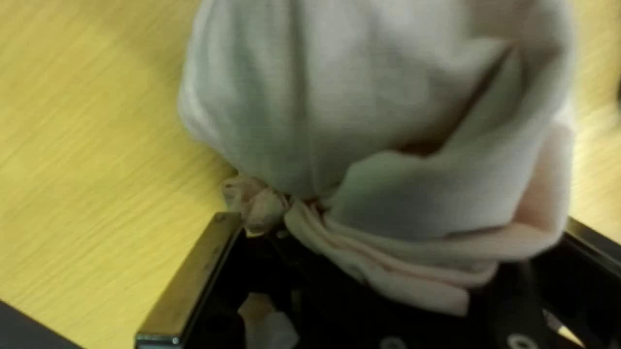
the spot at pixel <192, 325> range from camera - 3.2 inches.
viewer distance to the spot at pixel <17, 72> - 7.2 inches.
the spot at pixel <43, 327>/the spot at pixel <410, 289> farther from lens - The spot at pixel <43, 327>.
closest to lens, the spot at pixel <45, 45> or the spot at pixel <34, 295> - The spot at pixel <45, 45>.
